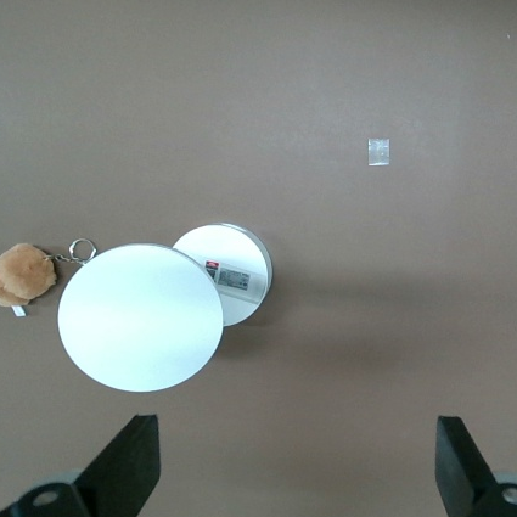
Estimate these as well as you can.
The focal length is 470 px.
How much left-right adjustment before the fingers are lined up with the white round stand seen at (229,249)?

left 0.102 m

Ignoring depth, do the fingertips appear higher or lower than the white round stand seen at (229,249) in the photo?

lower

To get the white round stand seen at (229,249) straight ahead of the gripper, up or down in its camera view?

up

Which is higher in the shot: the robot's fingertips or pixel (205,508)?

the robot's fingertips

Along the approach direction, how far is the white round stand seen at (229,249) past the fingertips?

0.370 m

